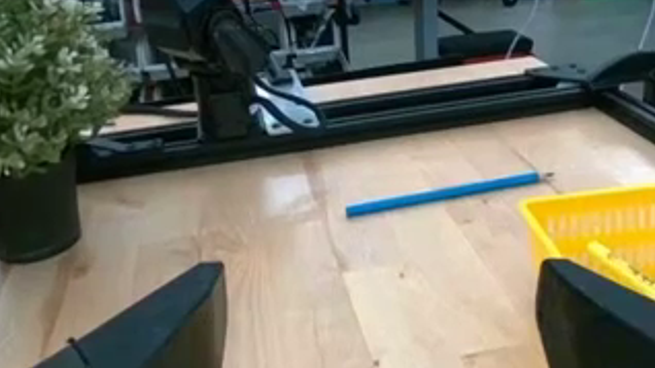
[request] So how far away from us is point [264, 15] in this picture (centimeters)?
[reply] The z-distance from the camera to point [264, 15] is 236cm.
[request] So how far away from us is point [237, 204] in this picture (centimeters)?
[reply] The z-distance from the camera to point [237, 204] is 55cm.
[request] So how far away from us is point [112, 264] in this picture (centimeters)?
[reply] The z-distance from the camera to point [112, 264] is 48cm.
[request] So how far away from us is point [351, 91] in this picture (centimeters)?
[reply] The z-distance from the camera to point [351, 91] is 76cm.
[request] So how far away from us is point [369, 200] in this picture (centimeters)?
[reply] The z-distance from the camera to point [369, 200] is 54cm.
[request] So how far away from us is point [470, 17] in this picture (centimeters)?
[reply] The z-distance from the camera to point [470, 17] is 449cm.
[request] What distance is point [180, 342] from the camera at (centimeters)?
[reply] The estimated depth of point [180, 342] from the camera is 8cm.
